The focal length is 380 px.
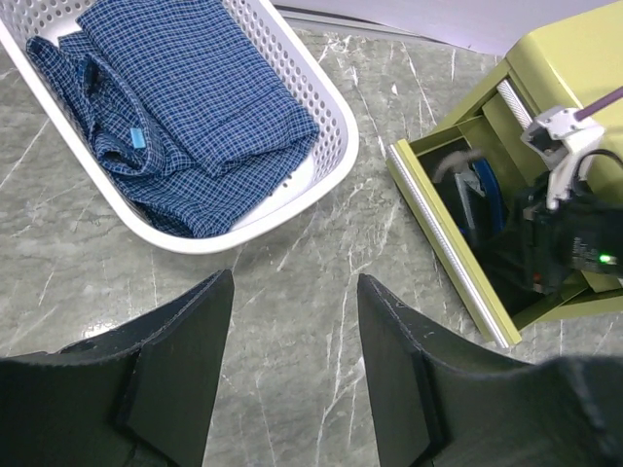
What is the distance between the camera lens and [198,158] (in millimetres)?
382

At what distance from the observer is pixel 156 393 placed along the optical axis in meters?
0.077

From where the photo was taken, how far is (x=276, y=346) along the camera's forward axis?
0.378 metres

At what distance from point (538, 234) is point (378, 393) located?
30.6cm

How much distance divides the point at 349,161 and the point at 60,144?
0.959ft

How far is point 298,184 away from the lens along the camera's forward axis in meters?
0.435

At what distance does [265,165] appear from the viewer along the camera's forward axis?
0.419m

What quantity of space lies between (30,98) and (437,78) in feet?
1.698

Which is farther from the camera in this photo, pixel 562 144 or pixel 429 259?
pixel 429 259

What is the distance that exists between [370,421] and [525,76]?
1.225 ft

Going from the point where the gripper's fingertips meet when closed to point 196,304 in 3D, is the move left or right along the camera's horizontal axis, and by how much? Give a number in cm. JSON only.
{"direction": "left", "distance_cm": 2.6}

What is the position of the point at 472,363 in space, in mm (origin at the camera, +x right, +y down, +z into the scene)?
(29, 22, 67)

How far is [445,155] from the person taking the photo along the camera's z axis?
486 millimetres

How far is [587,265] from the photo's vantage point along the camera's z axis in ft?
1.026

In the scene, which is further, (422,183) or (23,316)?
(422,183)

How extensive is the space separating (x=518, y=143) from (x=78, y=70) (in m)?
0.448

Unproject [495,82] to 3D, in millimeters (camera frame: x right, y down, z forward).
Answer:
(195, -162, 397)

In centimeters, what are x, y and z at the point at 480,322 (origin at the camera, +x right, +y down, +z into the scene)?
(18.8, 9.6, 41.8)

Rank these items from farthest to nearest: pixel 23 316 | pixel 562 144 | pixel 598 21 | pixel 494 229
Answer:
pixel 494 229 > pixel 598 21 > pixel 23 316 > pixel 562 144

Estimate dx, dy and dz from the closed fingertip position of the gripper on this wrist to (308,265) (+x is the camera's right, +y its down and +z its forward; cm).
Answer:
(0.4, 1.4, 26.5)

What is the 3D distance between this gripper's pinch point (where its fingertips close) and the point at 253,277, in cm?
25.2

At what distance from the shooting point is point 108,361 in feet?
0.200

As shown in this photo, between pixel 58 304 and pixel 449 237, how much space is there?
1.250ft

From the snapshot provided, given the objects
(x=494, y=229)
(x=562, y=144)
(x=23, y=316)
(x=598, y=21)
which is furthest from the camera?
(x=494, y=229)

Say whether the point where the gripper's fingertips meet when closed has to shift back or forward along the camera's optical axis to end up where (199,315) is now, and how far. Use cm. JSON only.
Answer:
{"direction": "back", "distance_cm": 4.5}

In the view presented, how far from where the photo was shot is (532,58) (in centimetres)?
35.4
